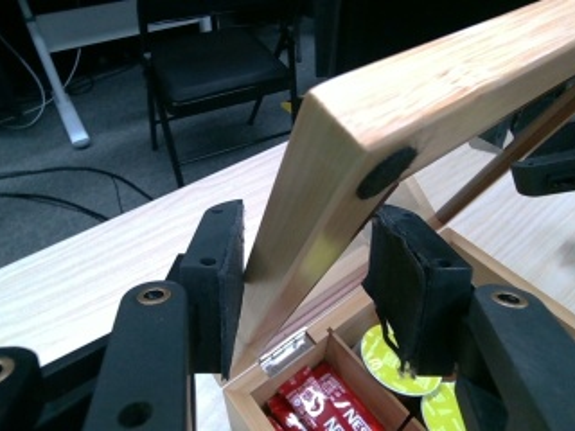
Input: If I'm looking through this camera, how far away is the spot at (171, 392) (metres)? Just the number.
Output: 0.050
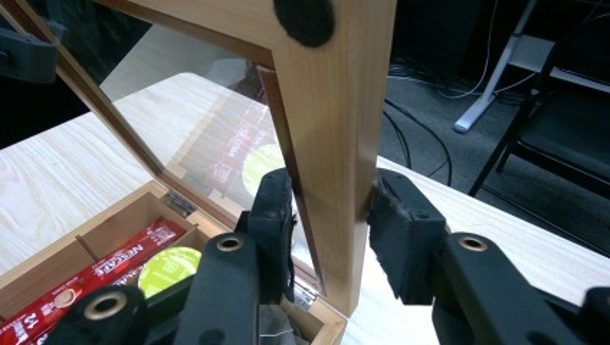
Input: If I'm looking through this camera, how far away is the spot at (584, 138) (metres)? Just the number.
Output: 0.867
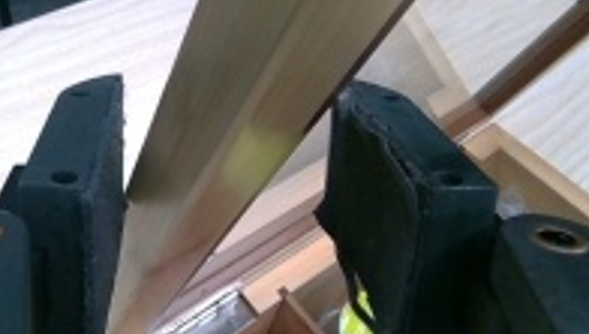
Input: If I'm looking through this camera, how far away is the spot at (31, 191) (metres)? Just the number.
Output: 0.073
